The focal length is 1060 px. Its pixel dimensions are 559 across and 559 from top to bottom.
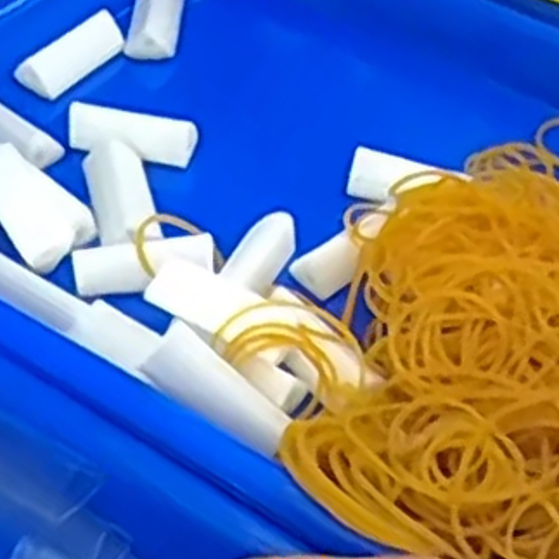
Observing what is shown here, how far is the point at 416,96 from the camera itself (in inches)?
18.52

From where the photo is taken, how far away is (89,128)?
0.40 m

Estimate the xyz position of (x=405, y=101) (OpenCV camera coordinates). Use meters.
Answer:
(0.057, -0.081, 0.474)

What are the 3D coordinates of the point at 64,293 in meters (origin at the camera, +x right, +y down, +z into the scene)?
(-0.068, 0.004, 0.346)

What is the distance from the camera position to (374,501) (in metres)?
0.28

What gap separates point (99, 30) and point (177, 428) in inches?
8.17

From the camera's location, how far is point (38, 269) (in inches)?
13.95

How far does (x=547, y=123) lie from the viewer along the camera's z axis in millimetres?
429

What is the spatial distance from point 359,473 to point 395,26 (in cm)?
24.6

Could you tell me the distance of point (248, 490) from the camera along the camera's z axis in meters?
0.28

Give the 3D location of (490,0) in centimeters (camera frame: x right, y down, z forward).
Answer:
(8.8, -11.7, 43.5)

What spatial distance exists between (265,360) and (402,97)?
19.9cm

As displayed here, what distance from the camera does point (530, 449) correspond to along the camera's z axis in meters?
0.30

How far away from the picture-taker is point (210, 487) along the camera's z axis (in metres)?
0.29

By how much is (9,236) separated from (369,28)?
0.20 m

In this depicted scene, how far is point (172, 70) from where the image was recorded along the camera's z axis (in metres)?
0.45
